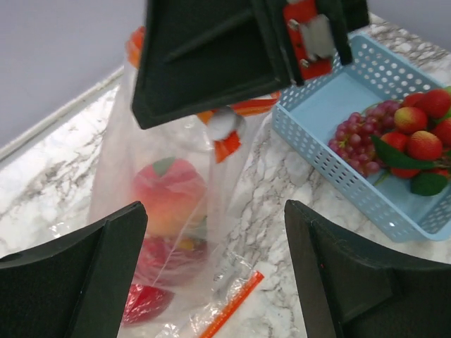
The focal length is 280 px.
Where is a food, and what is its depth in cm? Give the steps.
Pixel: (411, 119)
Endpoints: (410, 107), (410, 133)
Apparent size = 133 − 107 = 26 px
Real size ≈ 3.6 cm
Depth = focal length × real size / apparent size = 280 × 3.6 / 26 = 38.8 cm
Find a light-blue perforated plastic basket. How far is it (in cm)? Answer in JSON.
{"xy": [309, 112], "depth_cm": 49.3}
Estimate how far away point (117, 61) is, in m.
0.562
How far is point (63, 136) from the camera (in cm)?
50.5
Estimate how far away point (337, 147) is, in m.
0.428
